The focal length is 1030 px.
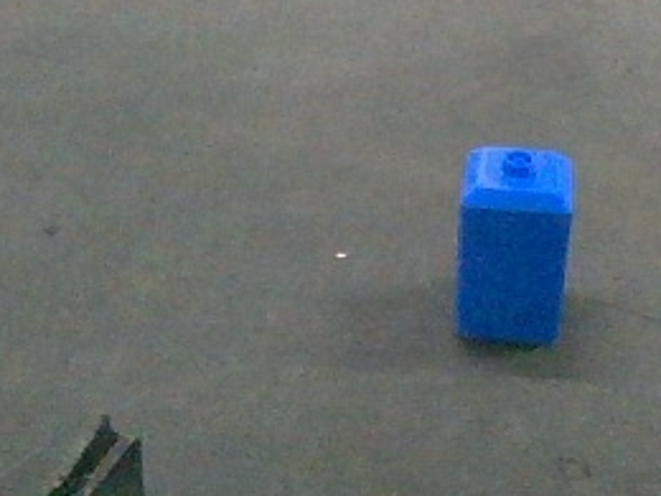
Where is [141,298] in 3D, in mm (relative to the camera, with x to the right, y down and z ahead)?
(-84, 23, 486)

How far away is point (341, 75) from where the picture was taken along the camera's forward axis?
69.2 cm

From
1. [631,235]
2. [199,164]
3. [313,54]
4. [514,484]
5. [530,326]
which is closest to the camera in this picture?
[514,484]

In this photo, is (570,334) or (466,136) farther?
(466,136)

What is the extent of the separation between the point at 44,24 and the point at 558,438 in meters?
0.542

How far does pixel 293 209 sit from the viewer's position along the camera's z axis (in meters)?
0.546

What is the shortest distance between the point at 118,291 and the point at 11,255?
0.214 feet

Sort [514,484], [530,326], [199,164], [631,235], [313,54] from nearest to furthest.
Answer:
[514,484] < [530,326] < [631,235] < [199,164] < [313,54]

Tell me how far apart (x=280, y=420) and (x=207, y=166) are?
21.5cm

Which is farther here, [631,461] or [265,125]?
[265,125]

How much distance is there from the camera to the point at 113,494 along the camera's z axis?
9.5 cm

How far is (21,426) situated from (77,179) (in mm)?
196

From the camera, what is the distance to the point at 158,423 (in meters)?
0.416

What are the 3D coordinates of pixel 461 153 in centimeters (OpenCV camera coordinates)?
(7.6, -5.4, 59.0)

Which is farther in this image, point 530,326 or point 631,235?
point 631,235

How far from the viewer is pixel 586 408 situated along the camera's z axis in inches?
16.04

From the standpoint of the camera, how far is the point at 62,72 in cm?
70.8

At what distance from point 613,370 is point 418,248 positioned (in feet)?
0.409

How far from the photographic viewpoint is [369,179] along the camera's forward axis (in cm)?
57.0

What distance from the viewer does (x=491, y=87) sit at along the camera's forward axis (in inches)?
26.22

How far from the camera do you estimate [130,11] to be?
2.622ft

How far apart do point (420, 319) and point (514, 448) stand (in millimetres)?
88

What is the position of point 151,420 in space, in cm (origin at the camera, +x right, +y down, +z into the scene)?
(-6.8, 6.7, 41.8)
